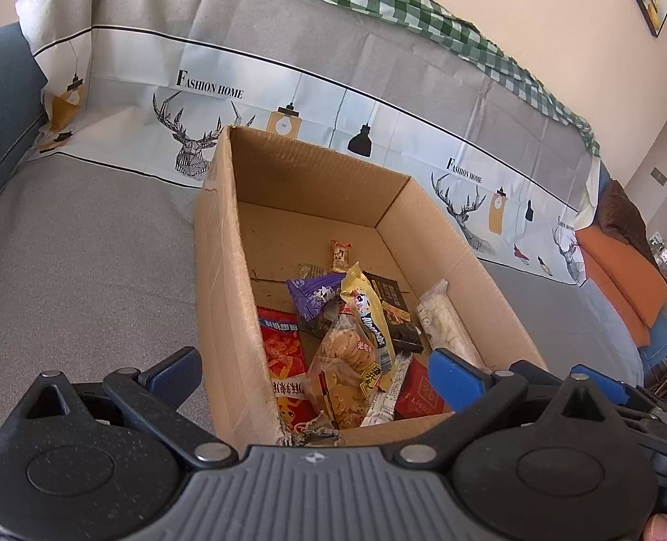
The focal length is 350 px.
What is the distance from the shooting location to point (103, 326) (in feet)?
0.855

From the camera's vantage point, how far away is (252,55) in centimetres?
52.8

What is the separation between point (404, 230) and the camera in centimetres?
49.8

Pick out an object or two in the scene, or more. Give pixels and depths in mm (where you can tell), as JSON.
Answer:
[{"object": "long white rice-cracker pack", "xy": [443, 319], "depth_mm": 382}, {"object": "open cardboard box", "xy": [219, 253]}, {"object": "dark chocolate pack", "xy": [388, 300]}, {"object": "yellow wafer bar", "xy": [368, 314], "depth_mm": 288}, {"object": "purple wrapper", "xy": [309, 295], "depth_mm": 297}, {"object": "red pack", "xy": [283, 352], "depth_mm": 292}]

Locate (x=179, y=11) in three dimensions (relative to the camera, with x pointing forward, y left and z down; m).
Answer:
(0.425, 0.257, -0.444)

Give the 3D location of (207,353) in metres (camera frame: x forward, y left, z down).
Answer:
(0.271, 0.105, 0.070)

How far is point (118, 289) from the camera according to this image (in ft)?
0.965

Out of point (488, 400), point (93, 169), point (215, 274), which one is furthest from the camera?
point (93, 169)

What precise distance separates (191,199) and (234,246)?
0.883 ft

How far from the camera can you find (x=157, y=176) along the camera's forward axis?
442mm

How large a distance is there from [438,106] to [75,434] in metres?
0.831

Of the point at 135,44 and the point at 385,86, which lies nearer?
the point at 135,44

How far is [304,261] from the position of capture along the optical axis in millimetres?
420

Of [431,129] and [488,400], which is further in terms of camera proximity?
[431,129]

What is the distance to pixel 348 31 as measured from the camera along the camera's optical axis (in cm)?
55.8

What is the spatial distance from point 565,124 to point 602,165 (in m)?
0.415

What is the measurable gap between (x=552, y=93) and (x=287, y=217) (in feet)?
3.209

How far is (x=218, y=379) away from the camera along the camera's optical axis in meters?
0.232
